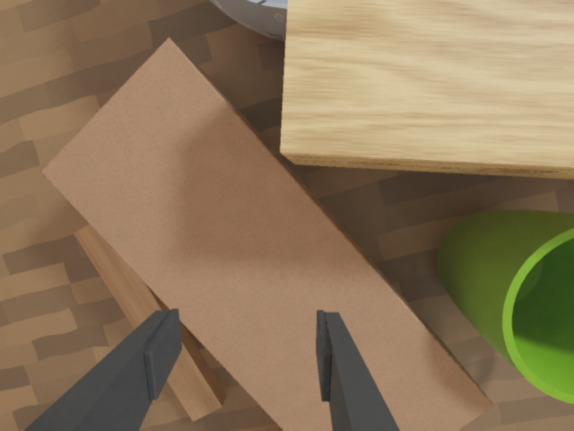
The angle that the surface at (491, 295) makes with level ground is 90 deg.
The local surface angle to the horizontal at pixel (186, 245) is 0 deg.
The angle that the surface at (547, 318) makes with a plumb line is 6 deg.
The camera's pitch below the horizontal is 82 deg.
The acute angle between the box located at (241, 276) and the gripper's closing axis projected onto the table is 48 deg.
